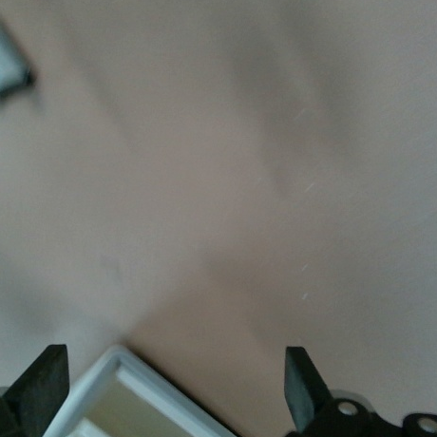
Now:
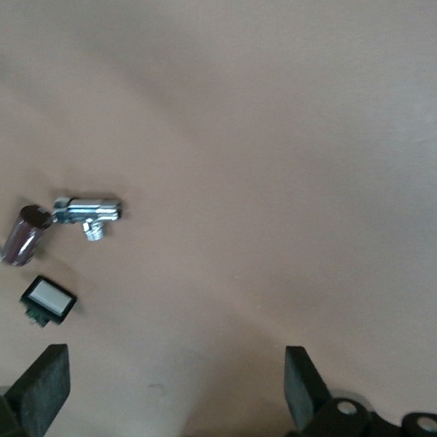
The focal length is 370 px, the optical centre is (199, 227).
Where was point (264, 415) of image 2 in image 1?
[236, 358]
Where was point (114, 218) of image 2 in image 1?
out of view
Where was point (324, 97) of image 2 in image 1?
out of view
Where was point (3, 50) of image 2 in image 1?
out of view
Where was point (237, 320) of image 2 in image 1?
[263, 199]
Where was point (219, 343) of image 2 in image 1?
[220, 229]
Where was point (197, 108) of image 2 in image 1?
out of view
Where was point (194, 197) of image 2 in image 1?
out of view
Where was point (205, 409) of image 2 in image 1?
[162, 319]
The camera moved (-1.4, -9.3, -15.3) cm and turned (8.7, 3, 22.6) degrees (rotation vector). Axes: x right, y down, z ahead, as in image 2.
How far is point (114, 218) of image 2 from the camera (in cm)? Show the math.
Same point in image 1: out of view, so can't triangulate
Depth by eye ≈ 32.3 cm
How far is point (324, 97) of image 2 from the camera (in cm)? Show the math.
Same point in image 1: out of view, so can't triangulate
Depth by eye ≈ 25.8 cm
